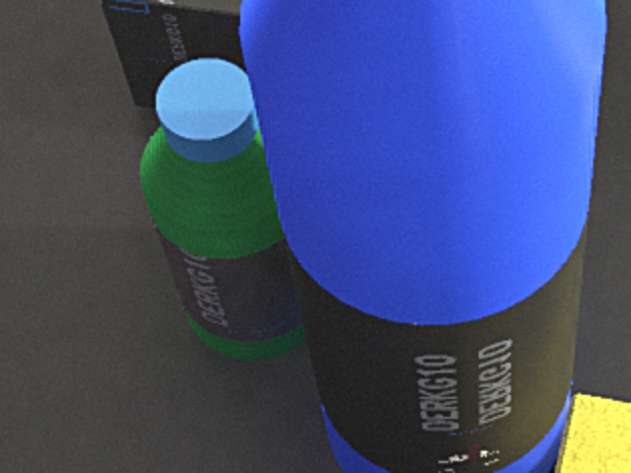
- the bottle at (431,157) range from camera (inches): 15.1
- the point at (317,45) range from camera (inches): 14.9
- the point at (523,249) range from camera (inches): 16.9
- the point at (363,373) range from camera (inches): 19.5
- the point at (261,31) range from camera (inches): 15.6
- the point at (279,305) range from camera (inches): 23.4
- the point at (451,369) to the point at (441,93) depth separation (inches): 4.0
